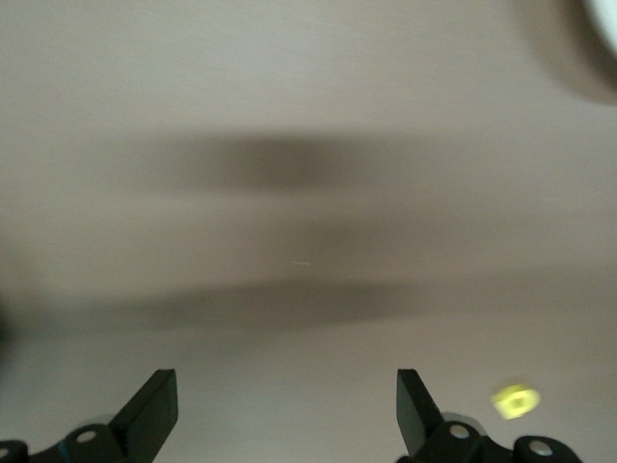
When you look at this picture and think about how far things are from the camera, which would you say is nearer, pixel (273, 322) or pixel (535, 388)? Answer in a sentence. -> Pixel (273, 322) is nearer.
Pixel (107, 146) further away than pixel (135, 383)? (Y/N) -> N
Judge whether pixel (240, 20) lies more than 30 cm away from the camera. (Y/N) -> N
Give me the depth of pixel (529, 194). Roughly is fine. Tell me briefly. -> Around 24 cm.
Quick one: depth of pixel (598, 418)? Roughly is fine. Tell me briefly. -> Around 32 cm.
Taking depth into account, what's the distance between pixel (529, 194) and pixel (535, 388)? Roughly is fine. Answer in a sentence. -> I get 16 cm.
